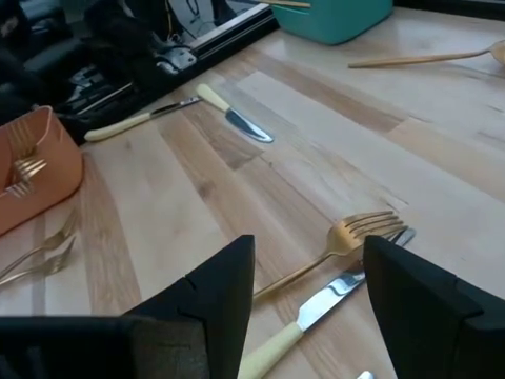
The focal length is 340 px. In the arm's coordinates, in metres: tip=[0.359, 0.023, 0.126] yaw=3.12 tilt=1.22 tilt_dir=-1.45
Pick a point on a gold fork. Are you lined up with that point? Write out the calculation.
Gold fork: pixel (24, 158)
Spot straight below the gripper: below the picture
Offset right in the picture ~ -0.345 m
Offset up in the picture ~ 0.249 m
Picture right, in the arm's axes = (cos(yaw), sin(yaw)) = (cos(3.12), sin(3.12)) = (-1.000, 0.022)
Picture up, in the arm's axes = (-sin(yaw), cos(yaw)) = (-0.022, -1.000)
Move = offset right * picture right + offset up * picture up = -0.345 * (-1.000, 0.022) + 0.249 * (-0.022, -1.000) = (0.340, -0.257) m
Target = tip + move = (0.359, 0.023) + (0.340, -0.257) = (0.699, -0.234) m
Length of the move = sqrt(0.340**2 + (-0.257)**2) = 0.426 m
Lined up (within 0.02 m)? 0.426 >= 0.02, so no
